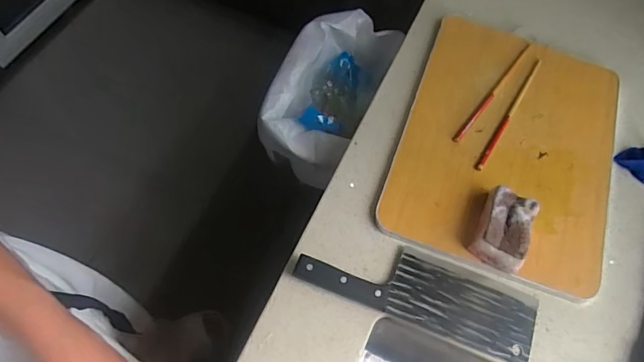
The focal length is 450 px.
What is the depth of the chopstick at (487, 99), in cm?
67.0
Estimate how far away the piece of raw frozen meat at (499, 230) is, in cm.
55.7
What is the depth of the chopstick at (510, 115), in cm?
65.6
